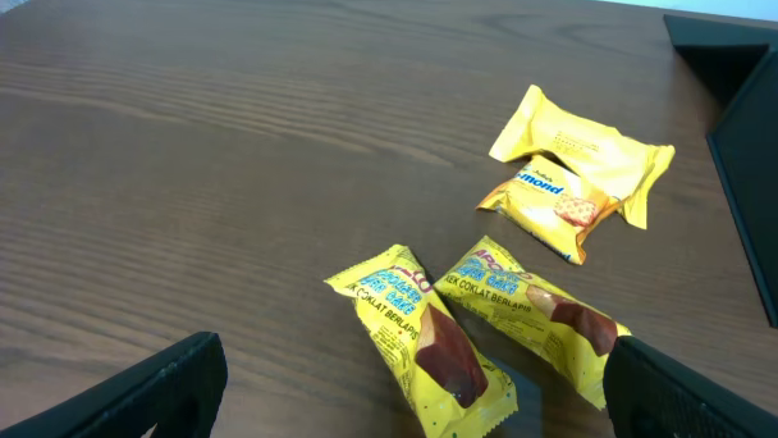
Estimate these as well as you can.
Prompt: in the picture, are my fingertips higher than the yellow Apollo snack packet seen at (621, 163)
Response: no

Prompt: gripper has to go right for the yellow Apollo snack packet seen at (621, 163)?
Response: yes

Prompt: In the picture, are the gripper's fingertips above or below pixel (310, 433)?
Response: above

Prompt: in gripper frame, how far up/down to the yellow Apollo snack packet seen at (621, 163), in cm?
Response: down 2.3 cm

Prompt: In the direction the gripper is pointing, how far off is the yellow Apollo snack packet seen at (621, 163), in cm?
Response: approximately 19.4 cm

